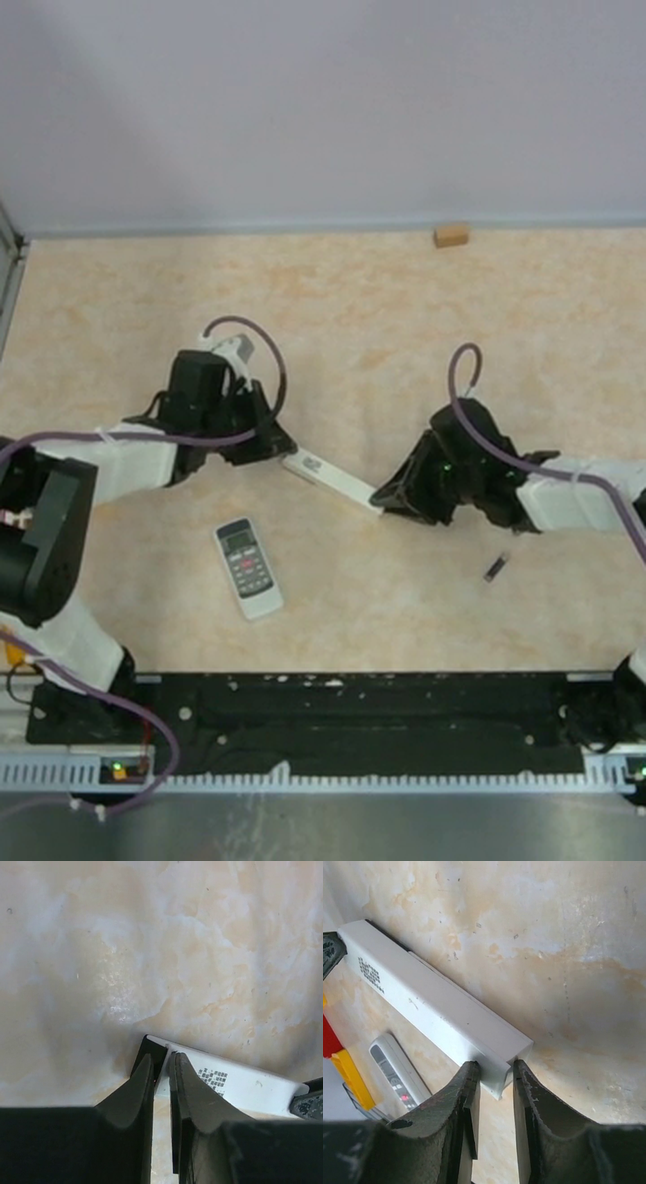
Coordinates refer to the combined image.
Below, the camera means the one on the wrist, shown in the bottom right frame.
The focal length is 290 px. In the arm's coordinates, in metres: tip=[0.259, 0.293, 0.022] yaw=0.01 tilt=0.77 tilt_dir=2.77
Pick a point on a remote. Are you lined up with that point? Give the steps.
Remote: pixel (400, 1071)
Going straight down, the gripper lands at: (496, 1064)
Offset right in the picture ≈ -0.131 m
Offset up in the picture ≈ -0.093 m
Picture right, in the arm's axes = (cos(yaw), sin(yaw)) = (cos(0.01), sin(0.01)) = (1.000, 0.010)
Picture up, in the arm's axes = (-sin(yaw), cos(yaw)) = (-0.010, 1.000)
Move = offset right × picture right + offset up × picture up = -0.131 × (1.000, 0.010) + (-0.093) × (-0.010, 1.000) = (-0.130, -0.094) m
New position = tip + move = (0.259, 0.293) + (-0.130, -0.094) = (0.129, 0.199) m
Length of the move = √((-0.130)² + (-0.094)²) = 0.160 m
Lined up (within 0.02 m)? 0.160 ≥ 0.02, so no
